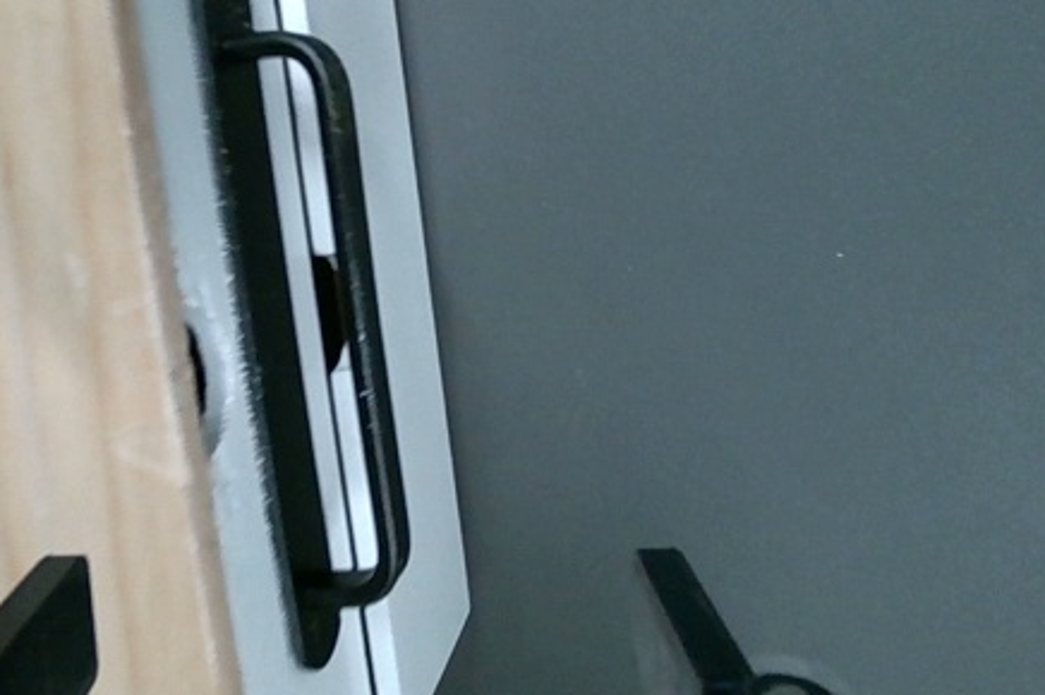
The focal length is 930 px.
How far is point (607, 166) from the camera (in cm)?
38.9
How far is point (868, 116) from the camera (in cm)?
35.9
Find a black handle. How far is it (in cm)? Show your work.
Location: (324, 588)
Edge pixels: (272, 32), (352, 604)
Span in the image = √((352 − 272)² + (604 − 32)²) = 578 px
Physical span ≈ 16.8 cm
Depth = focal length × physical span / span in the image = 930 × 16.8 / 578 = 27.0 cm
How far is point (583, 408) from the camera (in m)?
0.409
